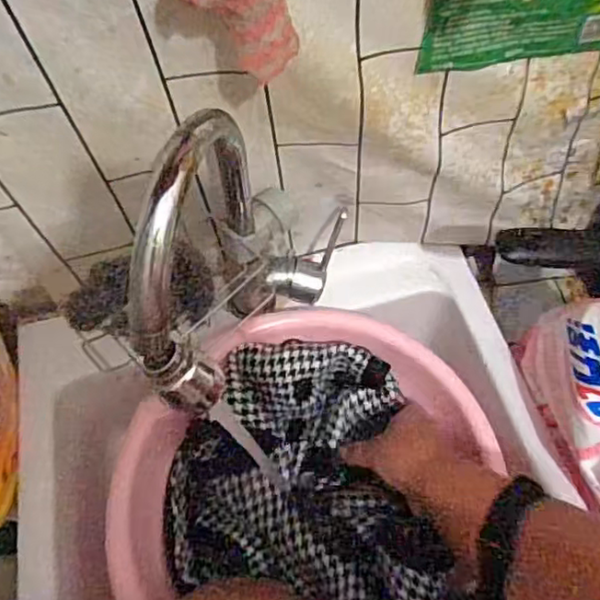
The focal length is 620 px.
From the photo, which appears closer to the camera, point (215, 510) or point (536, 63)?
point (536, 63)

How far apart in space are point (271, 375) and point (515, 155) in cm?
32.1

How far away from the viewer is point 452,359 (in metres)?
0.667

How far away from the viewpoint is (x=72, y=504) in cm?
59.9

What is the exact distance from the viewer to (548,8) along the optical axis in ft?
1.454

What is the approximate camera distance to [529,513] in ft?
1.507

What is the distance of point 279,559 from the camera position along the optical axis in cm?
61.1

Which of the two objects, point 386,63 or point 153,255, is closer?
point 153,255

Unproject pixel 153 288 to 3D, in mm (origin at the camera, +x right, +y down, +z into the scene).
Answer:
(-83, -8, 355)

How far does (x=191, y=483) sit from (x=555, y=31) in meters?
0.520

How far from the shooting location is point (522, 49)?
47.2 centimetres

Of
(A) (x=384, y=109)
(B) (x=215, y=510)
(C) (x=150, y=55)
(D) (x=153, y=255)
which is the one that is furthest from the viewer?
(B) (x=215, y=510)

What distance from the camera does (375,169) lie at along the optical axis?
0.565 m

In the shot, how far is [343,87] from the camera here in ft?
1.509

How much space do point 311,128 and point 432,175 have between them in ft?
0.436

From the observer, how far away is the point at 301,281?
61.5 centimetres

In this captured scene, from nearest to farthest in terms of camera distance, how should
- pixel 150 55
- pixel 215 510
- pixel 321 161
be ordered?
pixel 150 55 → pixel 321 161 → pixel 215 510

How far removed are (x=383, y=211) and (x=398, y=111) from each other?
0.158 metres

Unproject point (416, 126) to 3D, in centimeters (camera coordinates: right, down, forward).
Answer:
(10.0, -14.9, 51.0)

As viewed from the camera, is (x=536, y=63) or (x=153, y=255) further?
(x=536, y=63)

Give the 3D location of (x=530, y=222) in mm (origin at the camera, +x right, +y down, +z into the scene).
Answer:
(250, -85, 655)

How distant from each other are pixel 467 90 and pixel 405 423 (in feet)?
1.039

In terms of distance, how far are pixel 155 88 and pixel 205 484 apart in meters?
0.378
